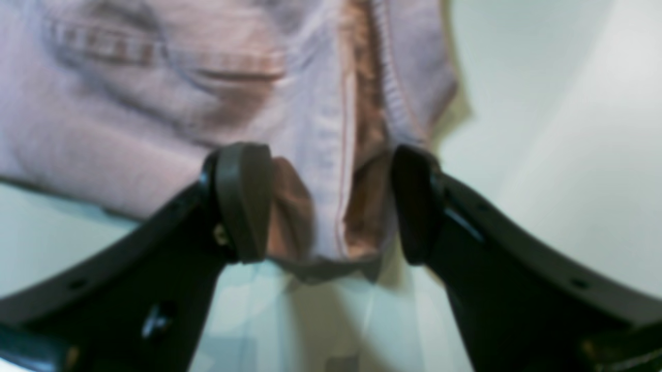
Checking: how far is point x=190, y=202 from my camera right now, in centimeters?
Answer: 7.8 cm
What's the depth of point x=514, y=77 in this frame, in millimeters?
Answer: 112 mm
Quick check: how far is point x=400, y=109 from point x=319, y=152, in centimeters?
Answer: 3.1 cm
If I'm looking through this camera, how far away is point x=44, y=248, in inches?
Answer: 4.7 in
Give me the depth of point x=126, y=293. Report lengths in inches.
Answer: 2.2 in
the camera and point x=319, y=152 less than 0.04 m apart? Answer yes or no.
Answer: no
